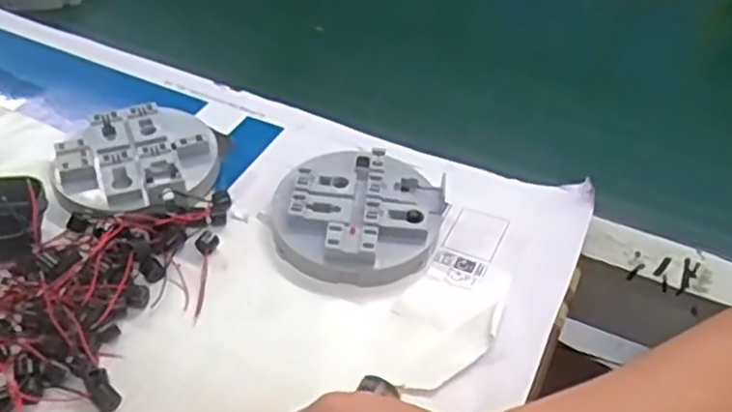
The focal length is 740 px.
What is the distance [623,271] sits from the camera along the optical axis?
17.64 inches

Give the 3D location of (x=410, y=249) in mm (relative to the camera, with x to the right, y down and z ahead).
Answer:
(26, 25, 433)

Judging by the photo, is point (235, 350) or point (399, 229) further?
point (399, 229)

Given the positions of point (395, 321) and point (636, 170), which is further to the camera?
point (636, 170)

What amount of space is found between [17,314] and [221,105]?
8.60 inches

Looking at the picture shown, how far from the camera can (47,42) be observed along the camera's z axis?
59.3cm

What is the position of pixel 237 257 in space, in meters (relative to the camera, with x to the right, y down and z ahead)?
(-0.076, 0.031, 0.437)

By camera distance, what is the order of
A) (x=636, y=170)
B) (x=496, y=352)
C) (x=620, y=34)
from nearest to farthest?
(x=496, y=352) → (x=620, y=34) → (x=636, y=170)

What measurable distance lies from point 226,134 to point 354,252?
0.160 m

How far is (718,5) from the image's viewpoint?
2.452 feet

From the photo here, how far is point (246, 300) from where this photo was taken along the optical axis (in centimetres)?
41.7

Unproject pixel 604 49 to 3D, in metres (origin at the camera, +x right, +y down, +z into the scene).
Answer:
(0.281, -0.184, 0.871)

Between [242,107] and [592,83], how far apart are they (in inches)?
21.48

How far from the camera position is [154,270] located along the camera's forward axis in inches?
16.51

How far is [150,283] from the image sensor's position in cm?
41.4

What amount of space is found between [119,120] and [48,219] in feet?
0.270

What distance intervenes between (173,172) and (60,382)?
0.484ft

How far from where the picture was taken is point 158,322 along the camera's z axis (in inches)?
15.81

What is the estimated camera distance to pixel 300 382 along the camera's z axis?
37.8cm

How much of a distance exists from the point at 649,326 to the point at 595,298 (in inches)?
1.44

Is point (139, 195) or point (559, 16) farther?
point (559, 16)

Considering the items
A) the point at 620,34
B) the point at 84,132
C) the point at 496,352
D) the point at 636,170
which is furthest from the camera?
the point at 636,170

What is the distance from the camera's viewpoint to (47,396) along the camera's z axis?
0.362 m
